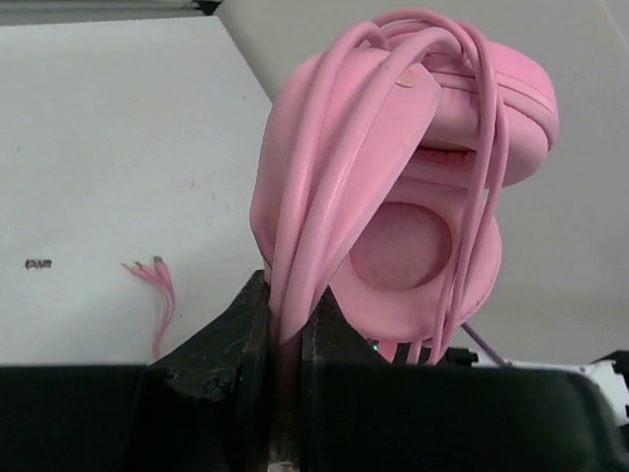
Point x=265, y=195 lies at roughly 122 millimeters from the camera.
The vector from point x=129, y=0 to point x=550, y=345 has a length of 942 millimeters.
Point x=129, y=0 lies at roughly 829 millimeters from the camera.
Of point x=430, y=205 and point x=504, y=163, nearest the camera position is point x=504, y=163.
Ranking point x=550, y=345 and point x=40, y=289 by depth, the farther comes out as point x=550, y=345.
The vector from point x=430, y=205 to point x=40, y=289 has a length of 508 millimeters.
